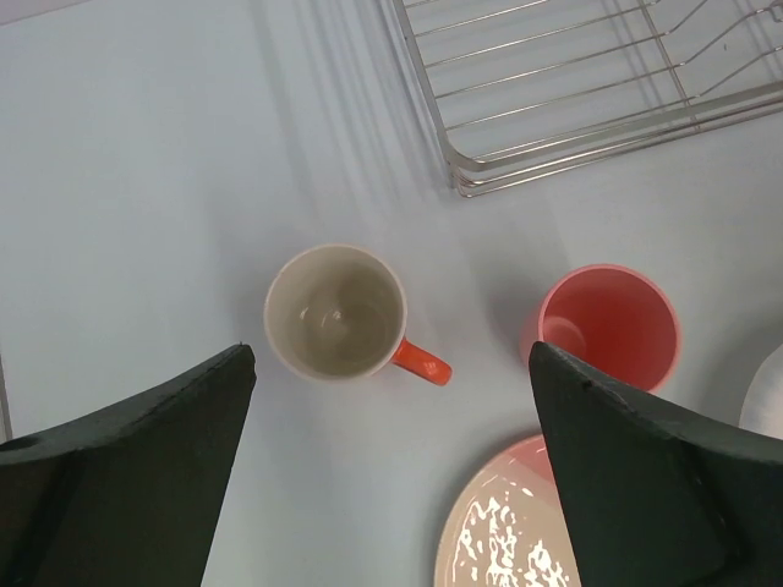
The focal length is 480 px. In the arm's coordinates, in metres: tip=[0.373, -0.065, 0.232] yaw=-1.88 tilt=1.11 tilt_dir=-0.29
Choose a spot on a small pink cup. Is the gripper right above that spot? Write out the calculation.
Small pink cup: at (604, 312)
Going straight down, the gripper lands at: (406, 386)
Offset right in the image ≈ 0.135 m
Offset up in the image ≈ 0.044 m
Image right, in the arm's axes = (cos(yaw), sin(yaw)) = (cos(-1.88), sin(-1.88)) = (-0.304, -0.953)
Image up, in the arm's axes = (-sin(yaw), cos(yaw)) = (0.953, -0.304)
Move = offset right × image right + offset up × image up = 0.135 × (-0.304, -0.953) + 0.044 × (0.953, -0.304) = (0.001, -0.142) m
New position = tip + move = (0.373, -0.065) + (0.001, -0.142) = (0.374, -0.207) m
Length of the move = √(0.001² + (-0.142)²) = 0.142 m
Lined up (within 0.02 m)? 0.142 ≥ 0.02, so no
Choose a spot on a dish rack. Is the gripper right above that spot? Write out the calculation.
Dish rack: at (542, 88)
Going straight down, the gripper lands at: (406, 386)
Offset right in the image ≈ 0.118 m
Offset up in the image ≈ 0.245 m
Image right, in the arm's axes = (cos(yaw), sin(yaw)) = (cos(-1.88), sin(-1.88)) = (-0.304, -0.953)
Image up, in the arm's axes = (-sin(yaw), cos(yaw)) = (0.953, -0.304)
Move = offset right × image right + offset up × image up = 0.118 × (-0.304, -0.953) + 0.245 × (0.953, -0.304) = (0.198, -0.187) m
New position = tip + move = (0.373, -0.065) + (0.198, -0.187) = (0.571, -0.252) m
Length of the move = √(0.198² + (-0.187)²) = 0.272 m
Lined up (within 0.02 m)? 0.272 ≥ 0.02, so no
